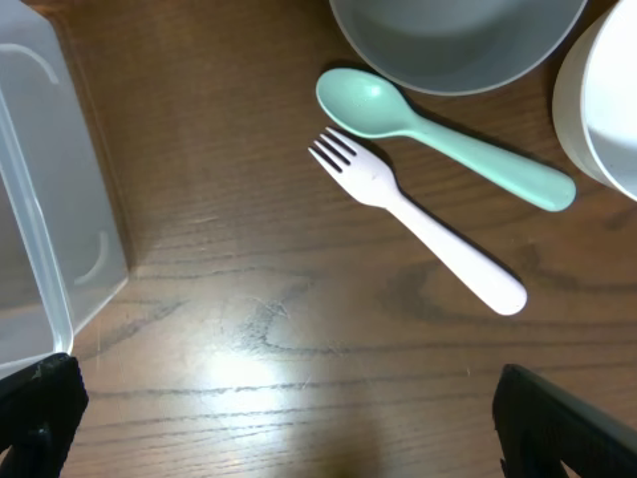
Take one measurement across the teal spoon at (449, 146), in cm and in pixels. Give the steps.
Real span: about 15.9 cm
Opposite edges: (318, 81), (567, 205)
Span in pixels = sqrt((567 - 318)^2 + (205 - 81)^2) = 278 px
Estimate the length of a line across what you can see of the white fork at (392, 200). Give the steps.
Real span: about 15.6 cm
Opposite edges: (322, 140), (519, 309)
Span in pixels = sqrt((519 - 322)^2 + (309 - 140)^2) = 260 px
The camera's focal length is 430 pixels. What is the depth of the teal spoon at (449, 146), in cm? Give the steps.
Distance from the camera = focal length * real span / span in pixels = 430 * 15.9 / 278 = 24.6 cm
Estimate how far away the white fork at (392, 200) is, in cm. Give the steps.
Distance from the camera = focal length * real span / span in pixels = 430 * 15.6 / 260 = 25.8 cm
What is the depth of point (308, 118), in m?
0.248
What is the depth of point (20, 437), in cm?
7.7
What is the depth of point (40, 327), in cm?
27.8
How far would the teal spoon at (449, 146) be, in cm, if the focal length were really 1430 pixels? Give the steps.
Distance from the camera = focal length * real span / span in pixels = 1430 * 15.9 / 278 = 81.8 cm
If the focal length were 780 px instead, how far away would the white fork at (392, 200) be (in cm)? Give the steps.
Distance from the camera = focal length * real span / span in pixels = 780 * 15.6 / 260 = 46.8 cm
